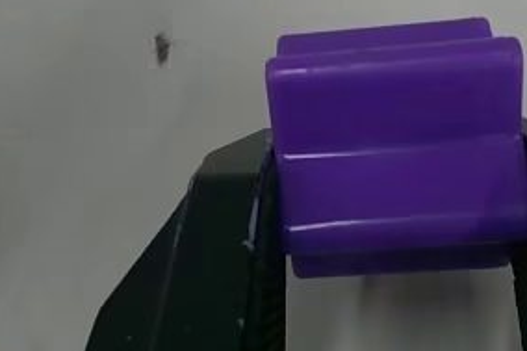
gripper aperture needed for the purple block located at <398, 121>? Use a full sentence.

The width across the purple block located at <398, 121> works out to 2.8 cm.

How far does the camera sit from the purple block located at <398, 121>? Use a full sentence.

Relative to the camera, the purple block located at <398, 121> sits at a depth of 8.4 cm.

